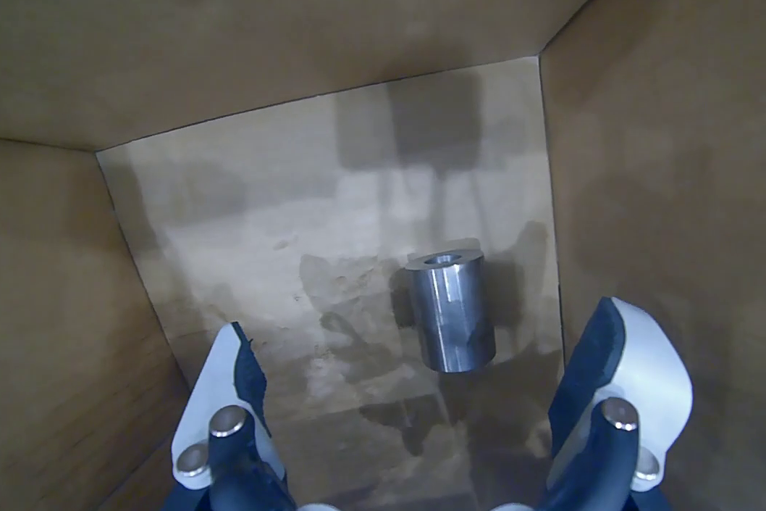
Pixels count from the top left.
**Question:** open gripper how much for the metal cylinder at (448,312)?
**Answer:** In reality, the metal cylinder at (448,312) is 3 cm wide.

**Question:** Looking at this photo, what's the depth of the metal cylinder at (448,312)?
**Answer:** The metal cylinder at (448,312) sits 16 cm from the camera.

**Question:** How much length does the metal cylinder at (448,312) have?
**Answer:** The overall length of the metal cylinder at (448,312) works out to 6 cm.

